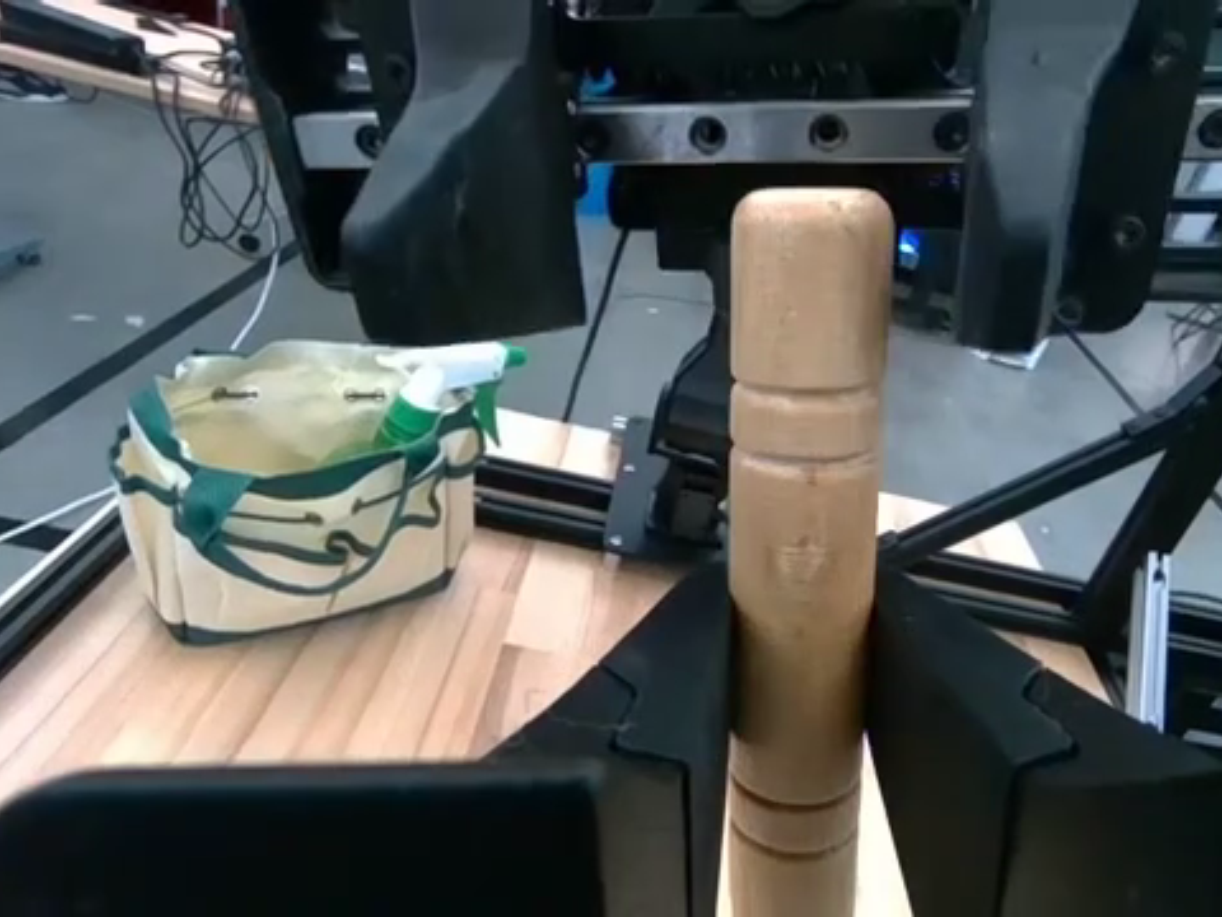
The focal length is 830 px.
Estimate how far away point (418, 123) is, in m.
0.098
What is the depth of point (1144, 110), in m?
0.117
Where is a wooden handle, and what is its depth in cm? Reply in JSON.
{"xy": [813, 238], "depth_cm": 8.2}
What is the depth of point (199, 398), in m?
0.477
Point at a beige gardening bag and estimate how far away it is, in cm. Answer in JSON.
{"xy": [294, 526], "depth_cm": 43.1}
